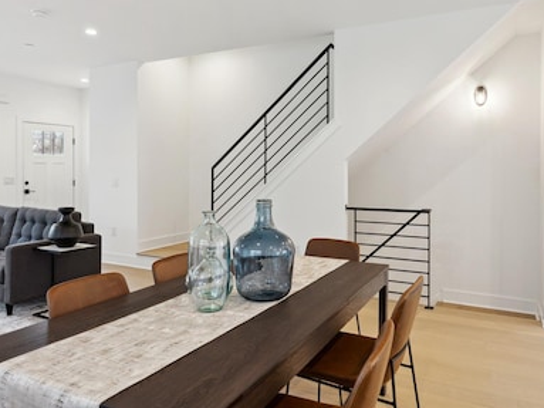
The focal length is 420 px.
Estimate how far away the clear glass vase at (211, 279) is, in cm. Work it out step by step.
Opposite edges: (212, 247), (206, 312)
Real span ≈ 24.9 cm
Apparent span = √((212 − 206)² + (312 − 247)²) = 65 px
Depth = focal length × real span ÷ apparent span = 420 × 24.9 ÷ 65 = 160.9 cm
